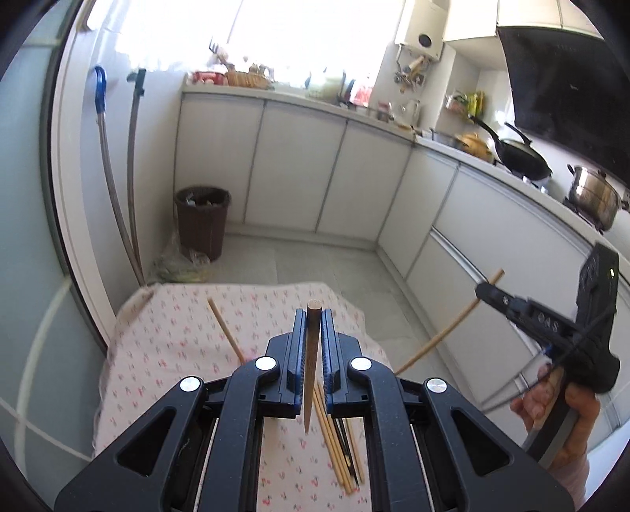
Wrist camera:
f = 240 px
measured distance the cherry-print tablecloth at (165, 343) to the wooden chopstick at (311, 362) - 436 millimetres
viewer distance to the wooden chopstick at (311, 362) - 133 millimetres
the cherry-print tablecloth at (165, 343)-to-brown waste bin at (203, 223) depth gap - 507 millimetres
the surface at (259, 200) camera depth - 1217 millimetres
